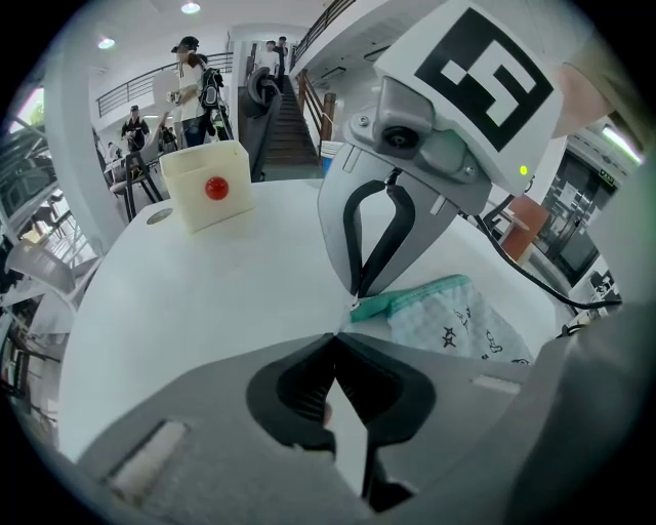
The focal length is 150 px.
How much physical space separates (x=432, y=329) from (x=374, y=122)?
15.6 centimetres

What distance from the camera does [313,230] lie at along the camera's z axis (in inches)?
8.43

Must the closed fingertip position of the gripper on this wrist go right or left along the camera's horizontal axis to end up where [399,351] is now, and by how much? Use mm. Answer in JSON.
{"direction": "right", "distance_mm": 23}

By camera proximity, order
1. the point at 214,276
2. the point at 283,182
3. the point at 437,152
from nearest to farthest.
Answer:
the point at 437,152 → the point at 214,276 → the point at 283,182

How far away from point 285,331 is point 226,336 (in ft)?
0.16

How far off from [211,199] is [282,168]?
8.401 feet

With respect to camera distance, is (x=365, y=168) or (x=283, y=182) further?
(x=283, y=182)

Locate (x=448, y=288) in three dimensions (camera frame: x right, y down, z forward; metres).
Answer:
(0.127, 0.034, 0.142)

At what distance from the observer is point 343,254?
0.13 m

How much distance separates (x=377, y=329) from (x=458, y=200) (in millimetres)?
124

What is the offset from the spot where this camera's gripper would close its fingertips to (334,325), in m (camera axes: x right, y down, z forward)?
(-0.005, 0.002, 0.010)

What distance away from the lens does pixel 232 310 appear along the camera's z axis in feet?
0.38

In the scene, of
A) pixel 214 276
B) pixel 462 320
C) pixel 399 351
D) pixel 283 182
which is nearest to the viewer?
pixel 399 351

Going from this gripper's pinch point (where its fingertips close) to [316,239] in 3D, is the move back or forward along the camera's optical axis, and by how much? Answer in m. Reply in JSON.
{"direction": "forward", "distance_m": 0.090}

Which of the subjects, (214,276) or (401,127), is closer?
(401,127)

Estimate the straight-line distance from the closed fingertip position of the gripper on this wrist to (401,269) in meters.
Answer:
0.07

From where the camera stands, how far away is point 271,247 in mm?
178

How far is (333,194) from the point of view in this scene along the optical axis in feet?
0.37

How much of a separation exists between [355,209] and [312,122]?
366.2cm

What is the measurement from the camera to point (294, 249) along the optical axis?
18.0cm

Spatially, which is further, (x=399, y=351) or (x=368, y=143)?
(x=368, y=143)

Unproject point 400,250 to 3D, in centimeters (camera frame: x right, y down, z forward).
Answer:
(5.6, -0.6, 11.8)

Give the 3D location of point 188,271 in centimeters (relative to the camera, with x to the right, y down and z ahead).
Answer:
(-15.7, 1.5, 13.5)

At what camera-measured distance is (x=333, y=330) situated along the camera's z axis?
0.12 meters

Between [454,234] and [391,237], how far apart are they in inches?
10.23

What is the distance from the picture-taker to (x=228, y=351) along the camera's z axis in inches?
3.63

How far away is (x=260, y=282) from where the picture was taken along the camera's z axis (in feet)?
0.46
